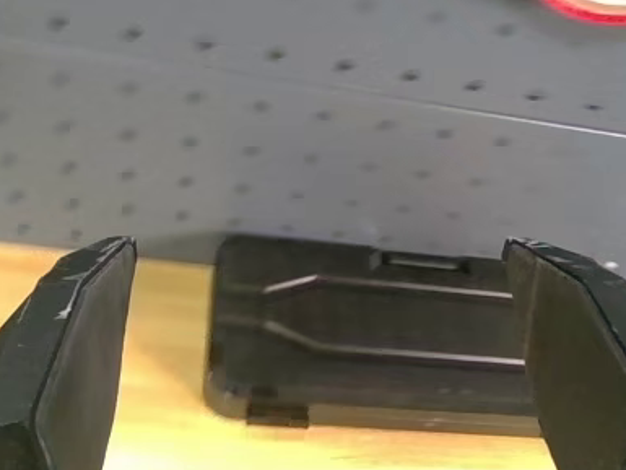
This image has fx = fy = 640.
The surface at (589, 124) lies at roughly 26.3 cm from the camera.
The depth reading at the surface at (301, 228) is 30.2 cm.
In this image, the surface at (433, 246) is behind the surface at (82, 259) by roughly 21.4 cm.
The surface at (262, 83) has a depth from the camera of 23.4 cm.
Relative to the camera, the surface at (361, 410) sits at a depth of 27.6 cm.
